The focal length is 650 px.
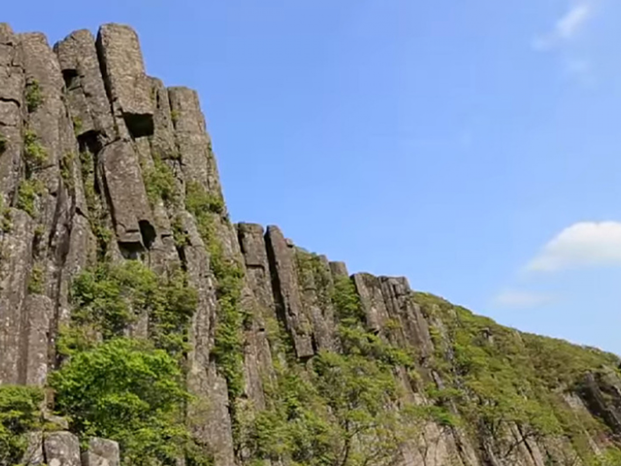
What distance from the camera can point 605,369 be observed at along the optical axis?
70450 millimetres

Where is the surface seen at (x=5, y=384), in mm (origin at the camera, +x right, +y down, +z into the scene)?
(-9435, 4689, 19958)

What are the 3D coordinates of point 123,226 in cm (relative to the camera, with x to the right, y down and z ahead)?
(-885, -30, 3060)

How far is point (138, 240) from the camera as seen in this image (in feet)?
100

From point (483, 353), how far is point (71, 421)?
49460mm

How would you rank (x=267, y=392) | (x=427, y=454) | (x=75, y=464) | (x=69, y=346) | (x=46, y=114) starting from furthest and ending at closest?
(x=427, y=454) > (x=267, y=392) > (x=46, y=114) > (x=69, y=346) > (x=75, y=464)

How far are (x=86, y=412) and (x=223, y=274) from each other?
15.7m

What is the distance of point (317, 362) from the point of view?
45.1 m

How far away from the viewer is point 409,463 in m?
44.1

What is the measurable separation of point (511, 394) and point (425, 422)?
40.5ft

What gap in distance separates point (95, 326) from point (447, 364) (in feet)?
127

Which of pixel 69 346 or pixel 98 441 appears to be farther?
pixel 69 346

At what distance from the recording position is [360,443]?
38879mm

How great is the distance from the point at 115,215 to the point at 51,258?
585 centimetres

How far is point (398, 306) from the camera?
59.5 m

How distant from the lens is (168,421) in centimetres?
2325

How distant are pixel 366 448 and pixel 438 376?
18718mm

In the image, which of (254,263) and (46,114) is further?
(254,263)

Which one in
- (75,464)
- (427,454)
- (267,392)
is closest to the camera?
(75,464)

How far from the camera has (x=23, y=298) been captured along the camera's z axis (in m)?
22.9

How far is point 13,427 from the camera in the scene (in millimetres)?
16571

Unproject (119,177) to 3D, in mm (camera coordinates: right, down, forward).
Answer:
(-9517, -2757, 32350)

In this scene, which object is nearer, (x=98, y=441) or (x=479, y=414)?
(x=98, y=441)
